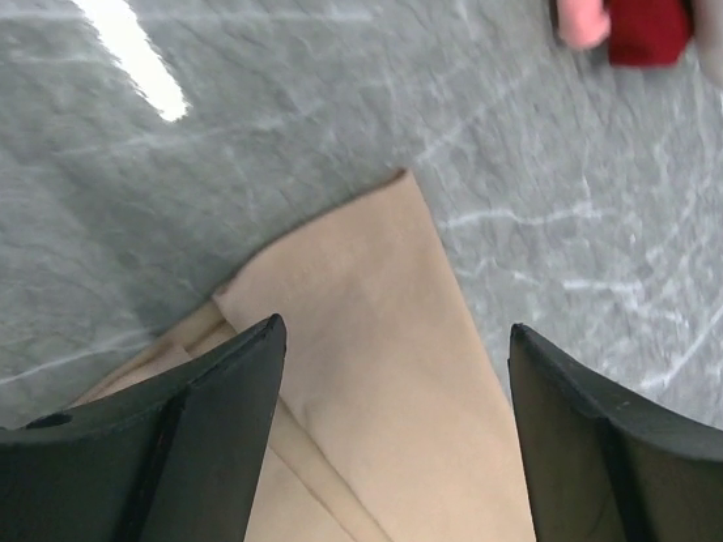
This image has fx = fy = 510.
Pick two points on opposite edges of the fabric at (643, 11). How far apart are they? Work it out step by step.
Physical span ≈ 3.9 cm
Endpoints: (609, 11), (690, 11)
Span in the image = 690 - 609 = 81 px
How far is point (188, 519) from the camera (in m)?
0.089
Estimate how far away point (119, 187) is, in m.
0.164
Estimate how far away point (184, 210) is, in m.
0.176
